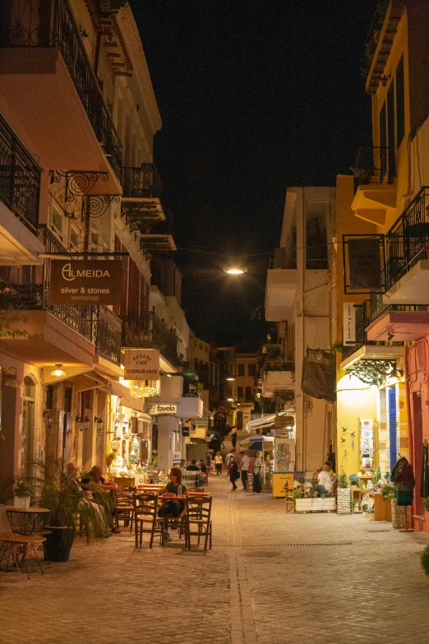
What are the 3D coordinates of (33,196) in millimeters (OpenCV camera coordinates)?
(-2745, -1893, 12539)

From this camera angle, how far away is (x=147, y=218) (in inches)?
1040

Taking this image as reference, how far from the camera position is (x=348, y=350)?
923 inches

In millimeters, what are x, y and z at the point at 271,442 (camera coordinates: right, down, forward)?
(2806, 5894, 40656)

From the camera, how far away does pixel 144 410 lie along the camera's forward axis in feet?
97.5

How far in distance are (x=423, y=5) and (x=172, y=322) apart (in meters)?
26.6

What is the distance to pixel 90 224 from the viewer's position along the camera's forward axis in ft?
67.7

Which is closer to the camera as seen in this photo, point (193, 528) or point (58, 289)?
point (58, 289)

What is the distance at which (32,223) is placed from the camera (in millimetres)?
12383

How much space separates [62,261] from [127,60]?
11986mm

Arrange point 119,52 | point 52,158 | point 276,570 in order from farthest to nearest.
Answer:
point 119,52 → point 52,158 → point 276,570

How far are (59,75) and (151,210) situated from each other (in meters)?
14.1

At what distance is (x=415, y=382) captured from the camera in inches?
705

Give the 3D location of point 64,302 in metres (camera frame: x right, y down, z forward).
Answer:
(-2.36, -0.31, 13.02)

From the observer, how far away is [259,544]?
51.9 feet

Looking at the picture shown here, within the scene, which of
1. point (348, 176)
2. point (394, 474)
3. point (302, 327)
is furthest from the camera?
point (302, 327)

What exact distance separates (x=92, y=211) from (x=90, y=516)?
9737mm

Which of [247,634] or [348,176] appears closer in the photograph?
[247,634]

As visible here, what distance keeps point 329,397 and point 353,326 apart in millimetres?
4738

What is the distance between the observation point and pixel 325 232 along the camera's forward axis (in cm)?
3312

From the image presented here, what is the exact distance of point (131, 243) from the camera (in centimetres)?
2695

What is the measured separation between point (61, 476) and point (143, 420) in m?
19.5

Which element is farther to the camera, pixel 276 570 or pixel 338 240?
pixel 338 240
